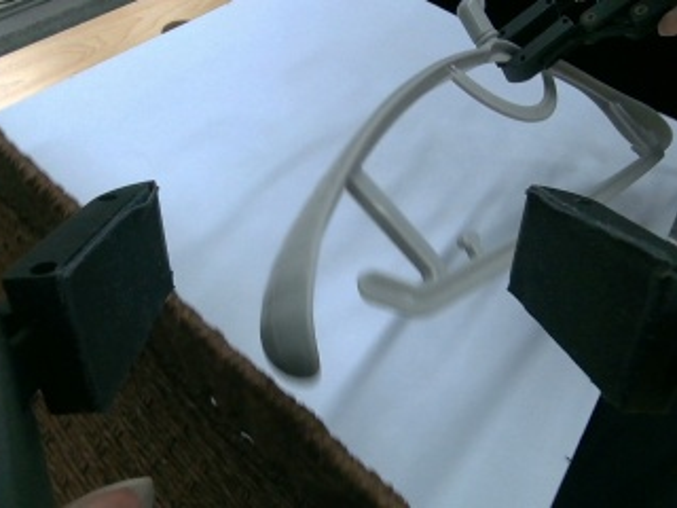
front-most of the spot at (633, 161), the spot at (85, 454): spot at (85, 454)
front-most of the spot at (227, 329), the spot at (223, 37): spot at (227, 329)
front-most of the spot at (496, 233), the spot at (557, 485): spot at (557, 485)
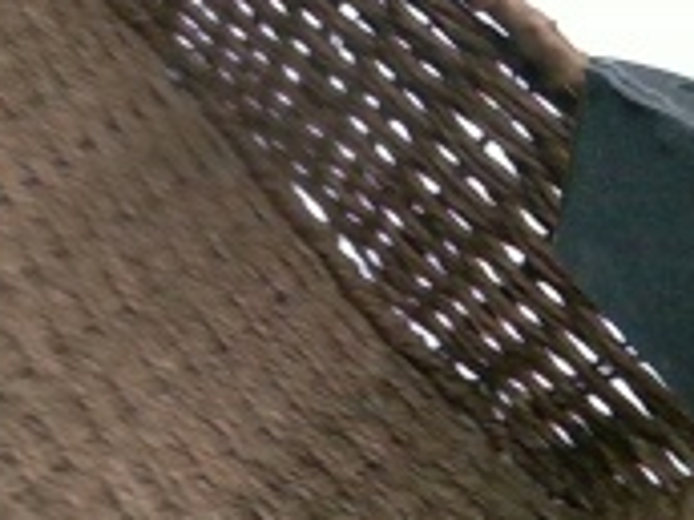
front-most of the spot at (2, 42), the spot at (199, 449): spot at (199, 449)
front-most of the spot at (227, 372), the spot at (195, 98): spot at (227, 372)
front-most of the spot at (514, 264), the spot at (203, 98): spot at (514, 264)
